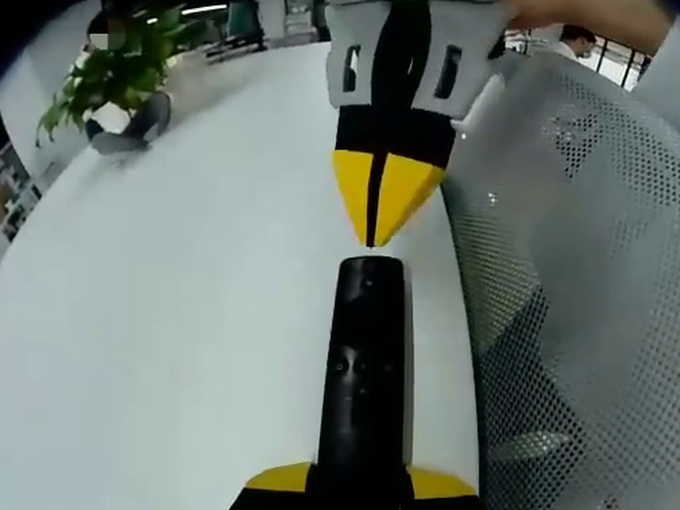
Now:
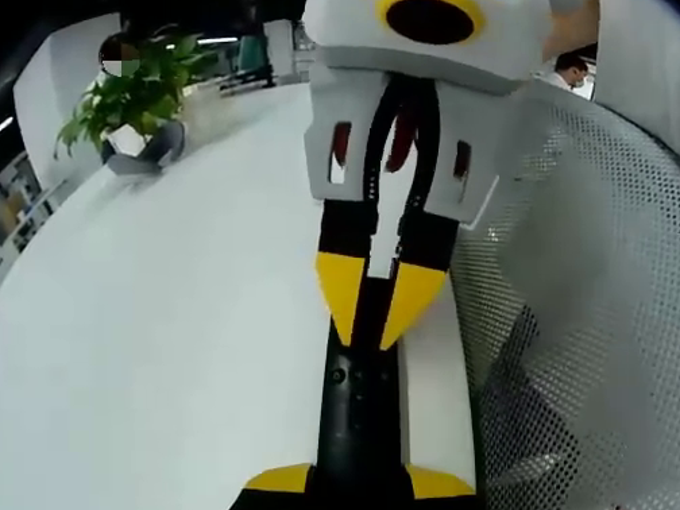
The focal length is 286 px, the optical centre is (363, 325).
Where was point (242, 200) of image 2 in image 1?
[232, 171]
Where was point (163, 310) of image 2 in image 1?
[155, 297]
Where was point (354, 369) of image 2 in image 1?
[358, 360]
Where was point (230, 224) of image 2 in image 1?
[220, 198]
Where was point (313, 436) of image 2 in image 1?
[314, 433]
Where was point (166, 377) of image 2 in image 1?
[162, 369]
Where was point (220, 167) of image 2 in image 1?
[209, 137]
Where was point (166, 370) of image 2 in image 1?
[161, 362]
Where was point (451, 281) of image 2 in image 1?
[457, 257]
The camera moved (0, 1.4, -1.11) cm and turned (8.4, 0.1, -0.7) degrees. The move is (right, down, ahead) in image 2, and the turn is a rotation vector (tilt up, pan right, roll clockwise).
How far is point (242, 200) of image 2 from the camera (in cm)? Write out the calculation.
In image 1: (232, 171)
Lens distortion: too large to triangulate
Estimated depth ≈ 26.8 cm
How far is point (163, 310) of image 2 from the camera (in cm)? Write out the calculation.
In image 1: (155, 297)
Lens distortion: too large to triangulate
Estimated depth ≈ 18.2 cm
